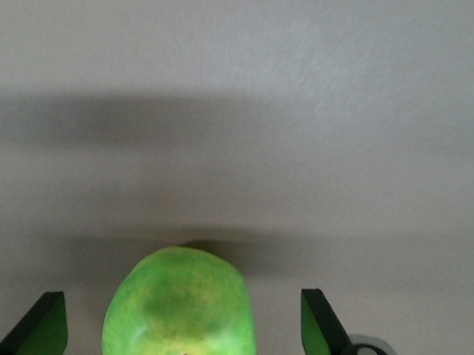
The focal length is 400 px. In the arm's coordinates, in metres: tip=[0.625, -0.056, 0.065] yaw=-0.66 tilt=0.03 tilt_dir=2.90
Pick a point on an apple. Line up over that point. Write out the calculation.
Apple: at (179, 331)
Where the gripper would land: (188, 272)
Gap right in the image ≈ -0.002 m
Gap up in the image ≈ -0.017 m
Image right, in the arm's axes = (cos(yaw), sin(yaw)) = (cos(-0.66), sin(-0.66)) = (0.790, -0.613)
Image up, in the arm's axes = (-sin(yaw), cos(yaw)) = (0.613, 0.790)
Move = gap right · image right + gap up · image up = -0.002 · (0.790, -0.613) + (-0.017) · (0.613, 0.790) = (-0.012, -0.012) m
New position = tip + move = (0.625, -0.056) + (-0.012, -0.012) = (0.613, -0.068) m
Distance to move = √((-0.012)² + (-0.012)²) = 0.017 m
Lined up to begin with (within 0.02 m)? 0.017 < 0.02, so yes
